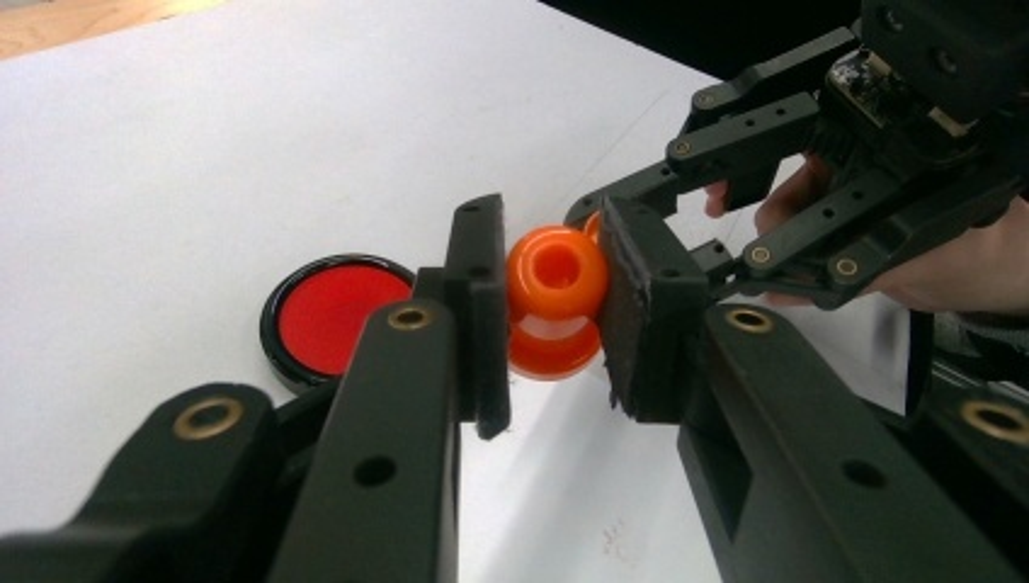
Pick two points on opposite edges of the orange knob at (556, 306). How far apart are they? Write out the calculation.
Real size ≈ 3.0 cm
Endpoints: (556, 227), (556, 377)
Size in the image = 377 − 227 = 150 px
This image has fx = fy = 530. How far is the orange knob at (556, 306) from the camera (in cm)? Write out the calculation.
Distance from the camera = focal length × real size / size in the image = 530 × 3.0 / 150 = 10.6 cm
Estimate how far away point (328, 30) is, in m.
0.379
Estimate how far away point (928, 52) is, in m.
0.137
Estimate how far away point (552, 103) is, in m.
0.372
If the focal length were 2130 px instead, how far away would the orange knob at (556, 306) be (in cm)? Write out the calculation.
Distance from the camera = focal length × real size / size in the image = 2130 × 3.0 / 150 = 42.6 cm
